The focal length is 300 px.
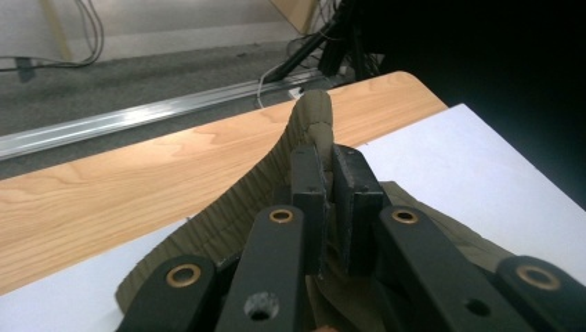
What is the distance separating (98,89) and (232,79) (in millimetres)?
538

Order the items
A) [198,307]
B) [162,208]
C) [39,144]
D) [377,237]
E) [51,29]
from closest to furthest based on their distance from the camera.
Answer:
[198,307] → [377,237] → [162,208] → [39,144] → [51,29]

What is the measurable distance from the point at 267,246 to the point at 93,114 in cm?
127.9

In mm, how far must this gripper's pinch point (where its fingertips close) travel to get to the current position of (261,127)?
235

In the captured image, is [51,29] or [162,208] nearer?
[162,208]

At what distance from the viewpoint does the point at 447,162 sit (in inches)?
13.55

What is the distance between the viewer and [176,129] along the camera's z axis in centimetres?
113.7

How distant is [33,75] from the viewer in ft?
3.73

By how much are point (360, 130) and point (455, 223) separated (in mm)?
152

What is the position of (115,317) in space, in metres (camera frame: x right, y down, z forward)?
(-0.112, 0.096, 0.188)

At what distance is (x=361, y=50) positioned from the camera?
1.37 metres

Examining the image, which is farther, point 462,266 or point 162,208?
point 162,208

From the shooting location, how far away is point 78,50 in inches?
49.47

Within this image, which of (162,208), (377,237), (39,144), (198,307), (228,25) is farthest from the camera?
(228,25)

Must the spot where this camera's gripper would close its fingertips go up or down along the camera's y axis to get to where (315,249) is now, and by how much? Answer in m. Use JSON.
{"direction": "down", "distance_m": 0.022}

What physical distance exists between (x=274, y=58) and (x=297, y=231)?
5.204 feet

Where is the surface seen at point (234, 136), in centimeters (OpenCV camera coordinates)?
(-6.3, -3.2, 32.2)

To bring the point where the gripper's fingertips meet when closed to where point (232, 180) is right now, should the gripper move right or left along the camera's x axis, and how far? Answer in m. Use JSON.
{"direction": "left", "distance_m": 0.068}

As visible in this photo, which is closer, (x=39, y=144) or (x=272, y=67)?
(x=39, y=144)

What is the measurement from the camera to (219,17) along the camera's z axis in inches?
64.86

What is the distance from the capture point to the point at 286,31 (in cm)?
172.5

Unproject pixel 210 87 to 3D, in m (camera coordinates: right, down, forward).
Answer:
(-0.360, -0.342, 1.314)

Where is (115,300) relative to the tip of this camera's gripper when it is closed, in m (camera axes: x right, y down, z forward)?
(-0.125, 0.085, 0.081)

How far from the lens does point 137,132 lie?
43.25 inches

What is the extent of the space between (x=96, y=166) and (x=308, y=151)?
23.6 cm

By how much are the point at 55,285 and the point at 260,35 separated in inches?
65.08

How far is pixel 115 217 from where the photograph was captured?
24.3 cm
